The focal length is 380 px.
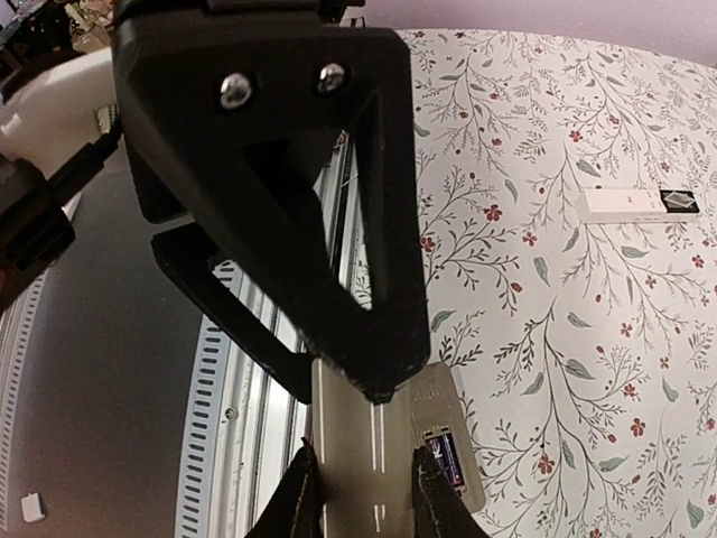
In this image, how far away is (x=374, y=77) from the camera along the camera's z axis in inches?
2.95

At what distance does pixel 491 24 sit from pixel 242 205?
65.5cm

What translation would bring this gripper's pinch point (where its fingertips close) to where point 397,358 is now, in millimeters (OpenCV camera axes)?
(5, -35, -24)

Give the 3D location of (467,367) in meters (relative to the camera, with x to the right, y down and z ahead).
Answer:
(0.093, 0.087, 0.315)

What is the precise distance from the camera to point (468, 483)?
0.846 feet

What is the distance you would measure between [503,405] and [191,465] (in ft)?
0.978

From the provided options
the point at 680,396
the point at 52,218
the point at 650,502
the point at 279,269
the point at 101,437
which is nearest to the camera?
the point at 279,269

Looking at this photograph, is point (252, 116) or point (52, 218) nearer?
point (252, 116)

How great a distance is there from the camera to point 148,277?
0.412m

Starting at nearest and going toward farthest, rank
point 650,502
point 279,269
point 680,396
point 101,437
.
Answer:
point 279,269 < point 650,502 < point 680,396 < point 101,437

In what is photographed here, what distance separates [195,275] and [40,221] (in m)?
0.056

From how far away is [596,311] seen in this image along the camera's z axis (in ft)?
1.023

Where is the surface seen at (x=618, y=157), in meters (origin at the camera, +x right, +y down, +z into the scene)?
(0.309, -0.130, 0.373)

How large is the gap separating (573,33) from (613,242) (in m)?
0.426

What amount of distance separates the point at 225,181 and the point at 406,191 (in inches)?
1.42

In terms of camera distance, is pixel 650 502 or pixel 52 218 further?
pixel 650 502

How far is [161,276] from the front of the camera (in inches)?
16.11

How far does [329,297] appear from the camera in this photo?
0.215 feet

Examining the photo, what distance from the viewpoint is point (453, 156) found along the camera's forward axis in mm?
408

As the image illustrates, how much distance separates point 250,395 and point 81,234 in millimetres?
385

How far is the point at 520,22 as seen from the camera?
0.512 metres

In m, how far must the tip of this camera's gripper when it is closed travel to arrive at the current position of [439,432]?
0.209

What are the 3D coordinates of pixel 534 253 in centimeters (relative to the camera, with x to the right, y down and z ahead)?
(17.0, -1.2, 34.6)

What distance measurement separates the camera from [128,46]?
1.98 inches

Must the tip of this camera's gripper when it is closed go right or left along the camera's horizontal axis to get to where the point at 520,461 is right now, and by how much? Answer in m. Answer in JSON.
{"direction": "right", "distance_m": 0.133}

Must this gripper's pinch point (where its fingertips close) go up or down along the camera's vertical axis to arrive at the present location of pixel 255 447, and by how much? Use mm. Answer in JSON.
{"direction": "down", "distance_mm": 114}

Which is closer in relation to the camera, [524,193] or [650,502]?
[650,502]
